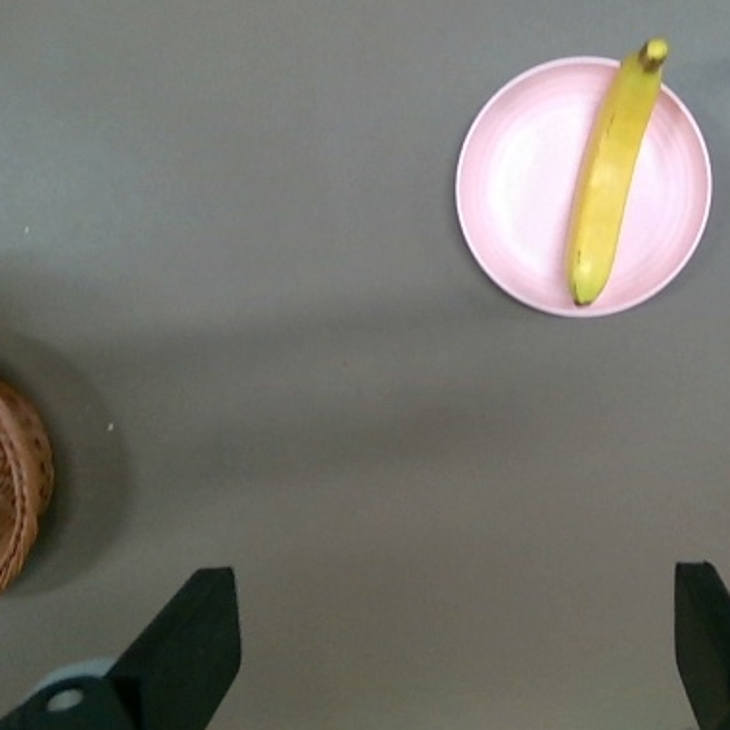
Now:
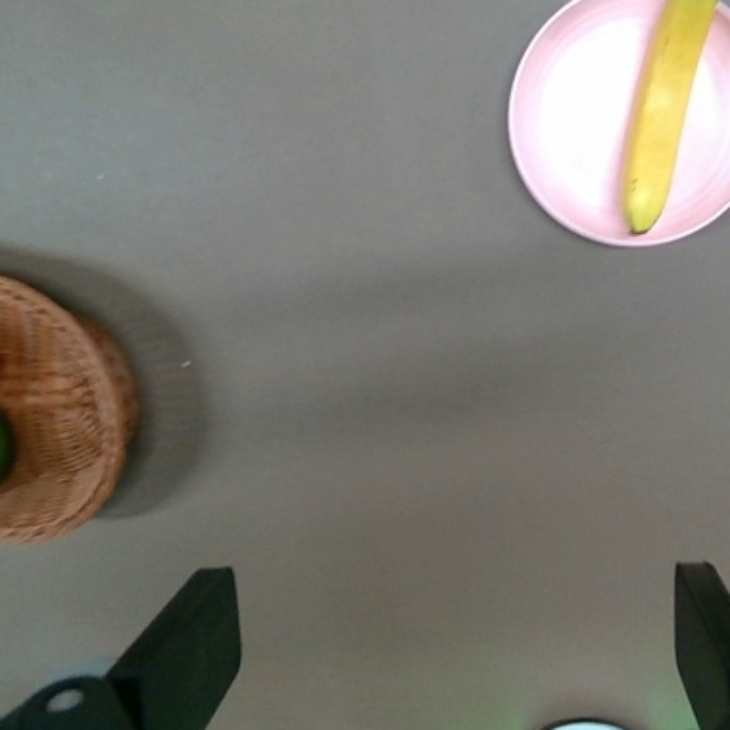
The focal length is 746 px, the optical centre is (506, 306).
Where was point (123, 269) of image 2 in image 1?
[47, 328]
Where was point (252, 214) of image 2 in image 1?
[189, 274]
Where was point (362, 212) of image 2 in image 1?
[304, 275]
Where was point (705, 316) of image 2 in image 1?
[647, 385]
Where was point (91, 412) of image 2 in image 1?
[2, 478]
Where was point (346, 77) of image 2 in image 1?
[292, 140]
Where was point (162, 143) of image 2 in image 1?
[95, 198]
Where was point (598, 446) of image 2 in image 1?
[539, 515]
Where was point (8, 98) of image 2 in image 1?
out of view
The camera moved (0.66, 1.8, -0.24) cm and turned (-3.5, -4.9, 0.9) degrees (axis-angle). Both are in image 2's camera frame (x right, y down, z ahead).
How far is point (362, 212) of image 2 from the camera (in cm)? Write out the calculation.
In image 1: (304, 275)
Lens distortion: small
With the camera's turn undone = (304, 275) rotated by (3.5, 4.9, -0.9) degrees = (370, 233)
Shift in y = 233 − 212 = 21 px
Pixels from centre = 233 − 306 = -73 px
Depth = (focal length × move down − pixels from centre × move ahead) ÷ shift = (746 × 1.8 − (-73) × (-0.24)) ÷ 21 = (1342.8 − 17.52) ÷ 21 = 1325.28 ÷ 21 = 63.1 cm
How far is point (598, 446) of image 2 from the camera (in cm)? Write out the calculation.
In image 1: (539, 515)
Lens distortion: small
With the camera's turn undone = (539, 515) rotated by (3.5, 4.9, -0.9) degrees = (605, 467)
Shift in y = 467 − 446 = 21 px
Pixels from centre = 467 − 306 = 161 px
Depth = (focal length × move down − pixels from centre × move ahead) ÷ shift = (746 × 1.8 − 161 × (-0.24)) ÷ 21 = (1342.8 − (-38.64)) ÷ 21 = 1381.44 ÷ 21 = 65.8 cm
